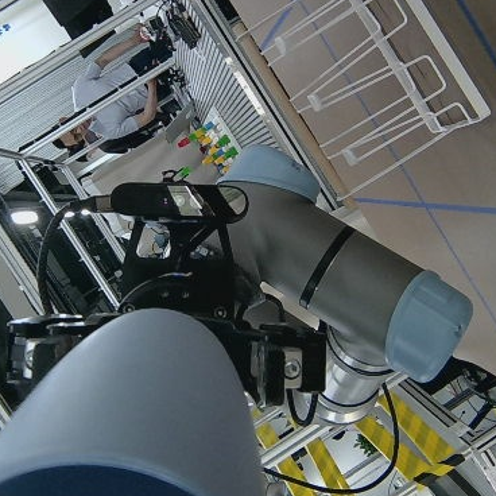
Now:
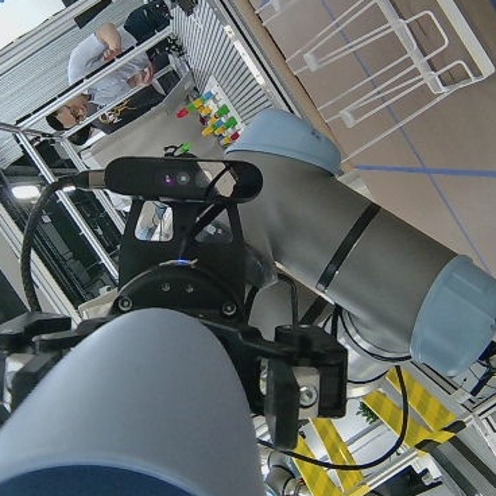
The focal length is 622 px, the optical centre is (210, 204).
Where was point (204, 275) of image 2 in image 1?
moved
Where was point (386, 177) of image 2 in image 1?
[385, 210]
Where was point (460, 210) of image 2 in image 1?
[458, 245]
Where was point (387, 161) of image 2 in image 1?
[386, 194]
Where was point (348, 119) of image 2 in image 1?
[349, 156]
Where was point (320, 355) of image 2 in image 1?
moved
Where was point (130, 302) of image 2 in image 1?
moved
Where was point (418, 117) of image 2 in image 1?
[417, 154]
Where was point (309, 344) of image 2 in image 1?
moved
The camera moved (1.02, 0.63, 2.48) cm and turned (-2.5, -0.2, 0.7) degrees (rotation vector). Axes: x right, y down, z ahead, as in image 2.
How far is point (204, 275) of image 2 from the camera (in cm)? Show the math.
Match in image 1: it moved, so can't triangulate
Depth ≈ 32.3 cm
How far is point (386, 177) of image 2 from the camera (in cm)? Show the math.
Match in image 1: (385, 210)
Lens distortion: small
Corrected for the turn = (385, 210) rotated by (2.5, 0.2, -0.7) degrees = (387, 181)
Parallax in y = 181 − 177 = 4 px, too small to triangulate
Depth ≈ 121.5 cm
